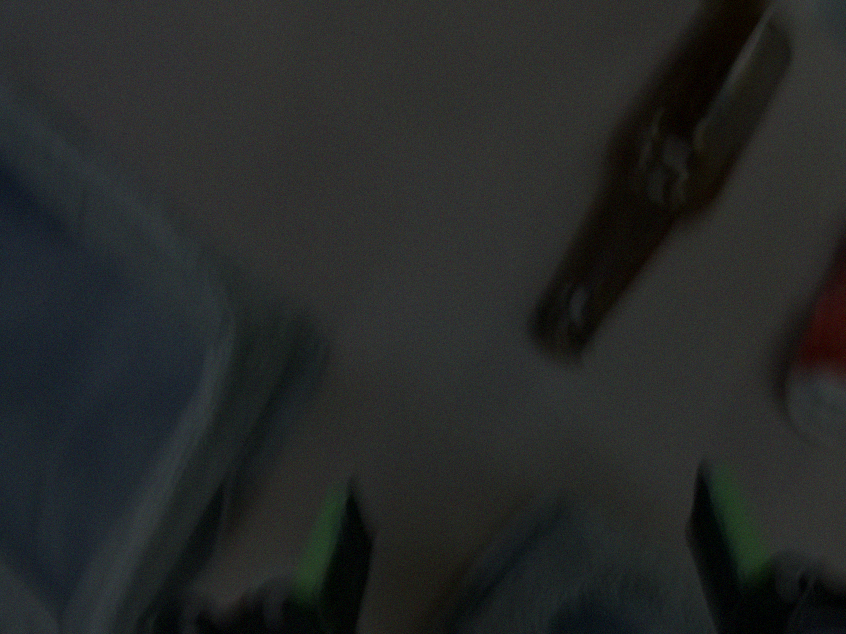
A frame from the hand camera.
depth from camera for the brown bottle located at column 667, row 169 Its depth is about 8.9 inches.
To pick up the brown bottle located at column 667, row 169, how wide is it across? About 1.8 inches across.
